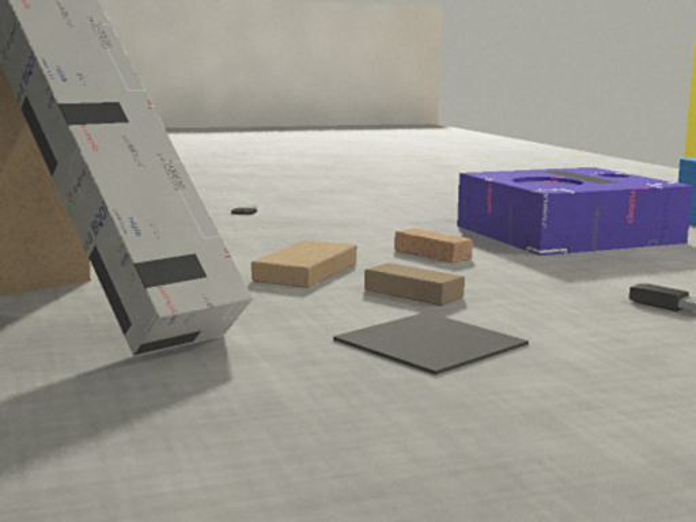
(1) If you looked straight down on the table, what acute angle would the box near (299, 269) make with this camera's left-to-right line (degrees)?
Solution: 67°.
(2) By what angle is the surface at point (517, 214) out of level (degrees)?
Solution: 90°.
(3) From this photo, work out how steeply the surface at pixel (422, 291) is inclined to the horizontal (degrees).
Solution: 90°.
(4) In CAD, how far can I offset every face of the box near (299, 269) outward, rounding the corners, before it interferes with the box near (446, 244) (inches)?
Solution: 1.9 in.
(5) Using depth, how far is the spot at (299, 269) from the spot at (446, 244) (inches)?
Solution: 4.7 in.
